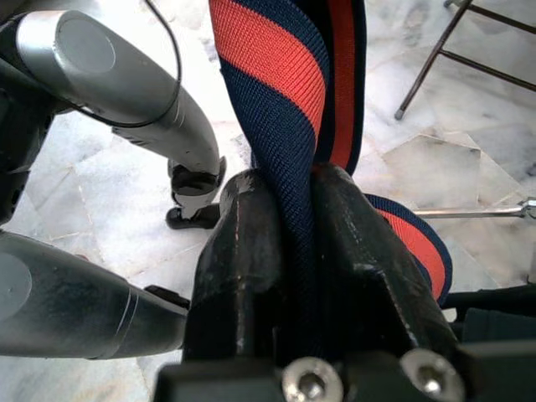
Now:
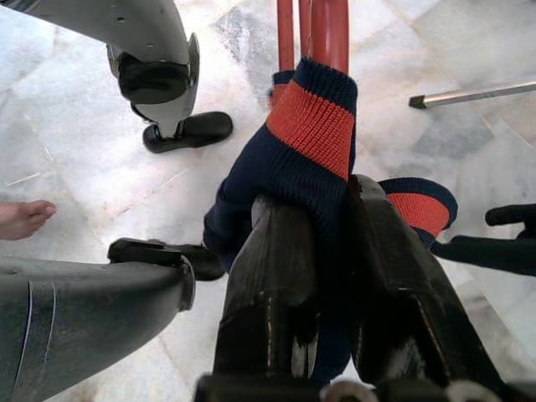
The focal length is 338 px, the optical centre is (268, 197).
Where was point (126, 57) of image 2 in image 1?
[180, 167]
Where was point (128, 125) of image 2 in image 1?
[156, 204]
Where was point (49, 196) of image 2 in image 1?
[82, 252]
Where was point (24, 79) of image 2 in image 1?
[85, 161]
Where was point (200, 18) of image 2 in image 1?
[226, 133]
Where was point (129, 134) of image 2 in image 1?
[156, 211]
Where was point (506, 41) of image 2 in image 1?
[453, 177]
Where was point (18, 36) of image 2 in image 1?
[89, 130]
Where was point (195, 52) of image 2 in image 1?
[222, 168]
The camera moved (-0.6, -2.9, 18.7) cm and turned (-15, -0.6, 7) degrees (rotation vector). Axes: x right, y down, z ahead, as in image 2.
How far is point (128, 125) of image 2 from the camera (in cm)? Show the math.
Match in image 1: (156, 204)
Lens distortion: small
Without the rotation = (156, 204) rotated by (15, 0.6, -7) degrees = (154, 128)
Shift in x = 154 − 128 = 26 px
Pixels from centre = 154 − 268 = -114 px
Depth = (focal length × move right − pixels from centre × move ahead) ÷ shift = (338 × (-0.6) − (-114) × 18.7) ÷ 26 = (-202.8 − (-2131.8)) ÷ 26 = 1929 ÷ 26 = 74.2 cm
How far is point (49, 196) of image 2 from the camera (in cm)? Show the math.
Match in image 1: (82, 252)
Lens distortion: small
Without the rotation = (82, 252) rotated by (15, 0.6, -7) degrees = (92, 185)
Shift in x = 92 − 49 = 43 px
Pixels from centre = 92 − 268 = -176 px
Depth = (focal length × move right − pixels from centre × move ahead) ÷ shift = (338 × (-0.6) − (-176) × 18.7) ÷ 43 = (-202.8 − (-3291.2)) ÷ 43 = 3088.4 ÷ 43 = 71.8 cm
